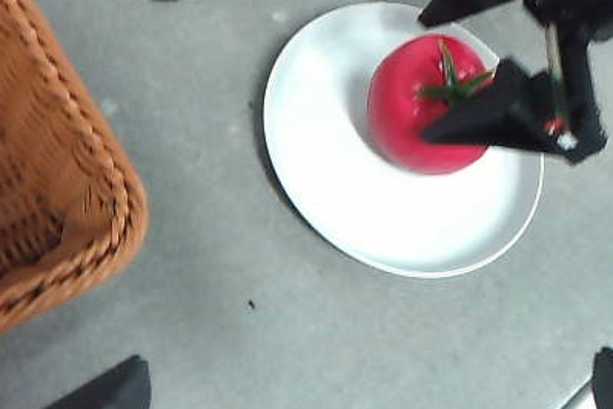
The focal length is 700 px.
How much more must the gripper move forward for its fingers to be level with the plate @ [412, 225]? No need to be exact. Use a full sentence. -> For the fingertips to be even with the plate, the arm must advance 0.29 metres.
Gripper pointing at the plate with under 0.05 metres of offset from its axis? Write 1 for yes and 0 for no. -> 0
Along the approach vector, what's the offset from the TCP to the brown wicker basket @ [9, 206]? No need to be exact. Use a full sentence. -> For the fingertips to be even with the brown wicker basket, the arm must advance 0.22 metres.
How far the fingers are from the tomato? No need to be exact. Use a full sentence. -> The distance from the fingertips to the tomato is 0.30 metres.
What lateral offset separates the brown wicker basket from the gripper's fingertips? No need to be exact. Use a full sentence. -> Centering the tool tip on the brown wicker basket calls for a sideways translation of 0.18 metres left.
